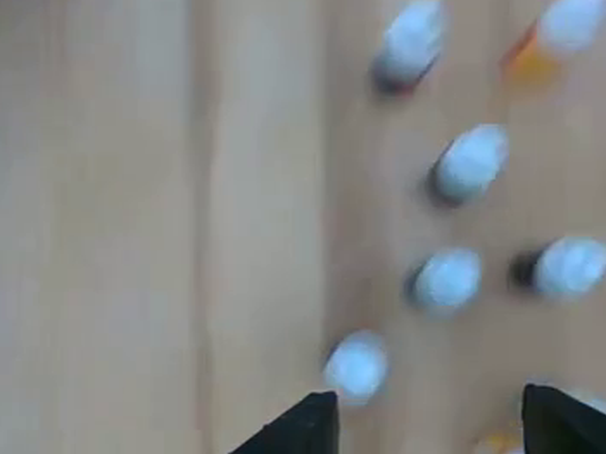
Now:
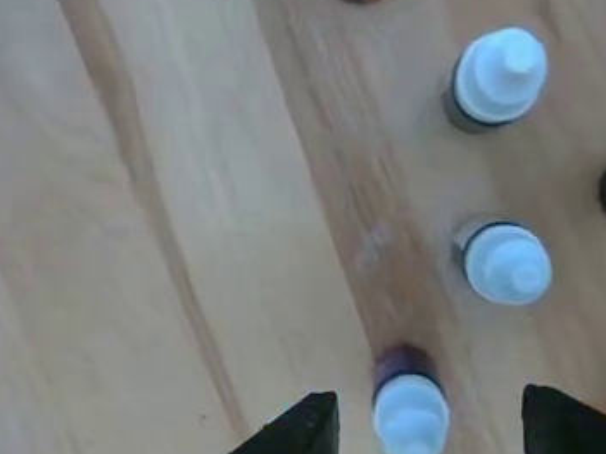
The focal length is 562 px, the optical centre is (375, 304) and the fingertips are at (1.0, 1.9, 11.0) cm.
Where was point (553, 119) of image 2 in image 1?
[492, 213]
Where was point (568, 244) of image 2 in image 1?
[484, 299]
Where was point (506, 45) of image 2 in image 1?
[480, 138]
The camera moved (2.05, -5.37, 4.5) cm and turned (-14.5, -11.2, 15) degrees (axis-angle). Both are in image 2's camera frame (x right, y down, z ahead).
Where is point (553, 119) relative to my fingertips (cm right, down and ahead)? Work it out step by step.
Match in image 1: (492, 213)
Lens distortion: small
With the camera's turn undone = (492, 213) rotated by (14.5, 11.2, -15) degrees = (575, -1)
Disparity in y = -1 - 119 = -120 px
Pixels from centre = -1 - 304 = -305 px
Depth = (focal length × move down - pixels from centre × move ahead) / disparity = (562 × (-5.37) - (-305) × 4.5) / (-120) = (-3017.94 - (-1372.5)) / (-120) = -1645.44 / (-120) = 13.7 cm
Right of the camera = (x - centre x) × depth / focal length = (553 - 375) × 13.7 / 562 = 4.3 cm
Down from the camera = (y - centre y) × depth / focal length = (119 - 304) × 13.7 / 562 = -4.5 cm
Offset = (right, down, depth) - fingertips = (4.3, -4.5, 13.7) - (1.0, 1.9, 11.0) = (3.3, -6.4, 2.7) cm
Between the fingers? no
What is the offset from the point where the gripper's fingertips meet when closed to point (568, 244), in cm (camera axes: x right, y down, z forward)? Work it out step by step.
Match in image 1: (484, 299)
Lens distortion: small
With the camera's turn undone = (484, 299) rotated by (14.5, 11.2, -15) degrees = (585, 103)
Disparity in y = 103 - 244 = -141 px
Pixels from centre = 103 - 304 = -201 px
Depth = (focal length × move down - pixels from centre × move ahead) / disparity = (562 × (-5.37) - (-201) × 4.5) / (-141) = (-3017.94 - (-904.5)) / (-141) = -2113.44 / (-141) = 15.0 cm
Right of the camera = (x - centre x) × depth / focal length = (568 - 375) × 15.0 / 562 = 5.2 cm
Down from the camera = (y - centre y) × depth / focal length = (244 - 304) × 15.0 / 562 = -1.6 cm
Offset = (right, down, depth) - fingertips = (5.2, -1.6, 15.0) - (1.0, 1.9, 11.0) = (4.2, -3.5, 4.0) cm
Between the fingers? no
